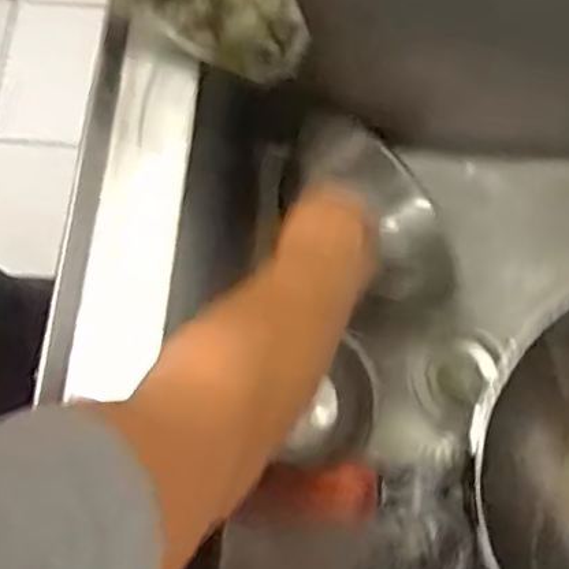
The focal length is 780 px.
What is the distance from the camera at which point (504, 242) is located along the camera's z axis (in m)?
0.87

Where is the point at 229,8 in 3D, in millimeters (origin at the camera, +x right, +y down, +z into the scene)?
(-32, -162, 449)

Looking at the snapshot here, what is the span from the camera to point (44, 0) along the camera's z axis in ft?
5.23

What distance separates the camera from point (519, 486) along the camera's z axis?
52.5cm

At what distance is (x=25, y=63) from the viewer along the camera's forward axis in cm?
158.1

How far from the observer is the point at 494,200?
2.850 ft

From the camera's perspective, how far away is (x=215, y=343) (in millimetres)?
409

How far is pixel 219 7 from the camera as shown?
17.62 inches

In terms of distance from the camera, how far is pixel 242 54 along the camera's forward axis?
1.568ft

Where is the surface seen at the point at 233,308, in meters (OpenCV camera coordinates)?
(-0.028, 0.012, 0.454)

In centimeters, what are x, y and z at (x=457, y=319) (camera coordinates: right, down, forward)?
(19.2, 3.7, 86.4)

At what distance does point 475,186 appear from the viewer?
867mm

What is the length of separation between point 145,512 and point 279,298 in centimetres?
21.2
